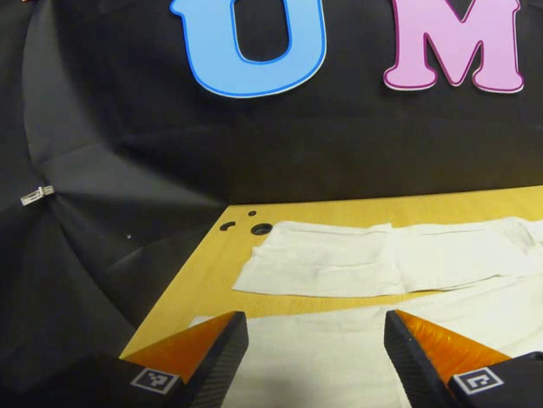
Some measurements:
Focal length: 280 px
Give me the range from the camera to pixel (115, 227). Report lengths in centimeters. Looks like 72.6 centimeters.
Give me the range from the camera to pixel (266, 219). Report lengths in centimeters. Looks like 72.7 centimeters.
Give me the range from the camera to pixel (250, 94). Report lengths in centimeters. Looks like 55.7 centimeters.
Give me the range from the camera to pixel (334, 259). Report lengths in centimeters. Looks like 51.8 centimeters.
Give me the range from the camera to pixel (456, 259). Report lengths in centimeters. Looks like 41.6 centimeters.
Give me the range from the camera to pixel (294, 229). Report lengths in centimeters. Looks like 64.6 centimeters.
